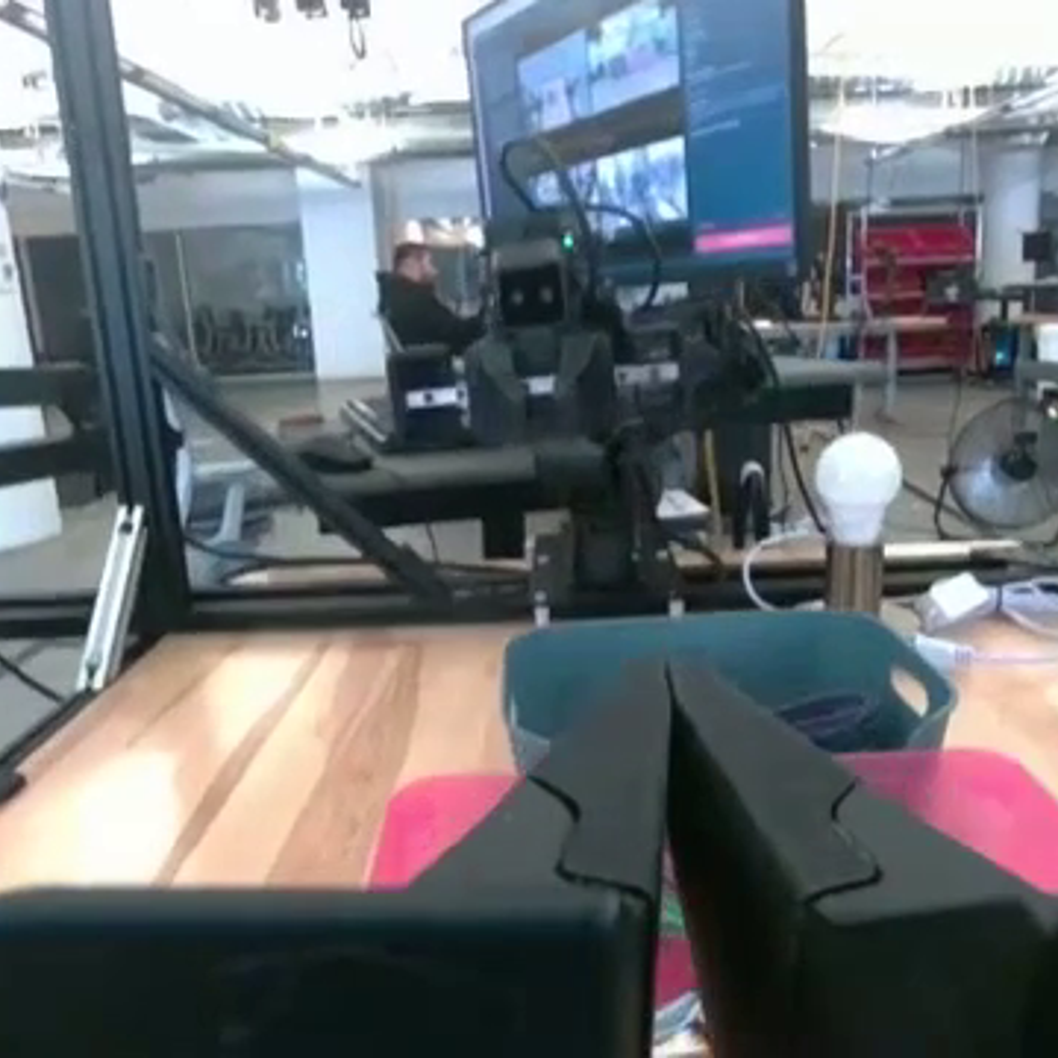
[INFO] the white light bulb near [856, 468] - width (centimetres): 5.4
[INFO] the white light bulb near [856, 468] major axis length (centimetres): 7.6
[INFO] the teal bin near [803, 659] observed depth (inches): 20.2
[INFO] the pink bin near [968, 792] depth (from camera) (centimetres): 38.4
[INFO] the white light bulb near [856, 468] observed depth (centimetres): 63.9
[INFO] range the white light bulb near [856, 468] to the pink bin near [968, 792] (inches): 11.6
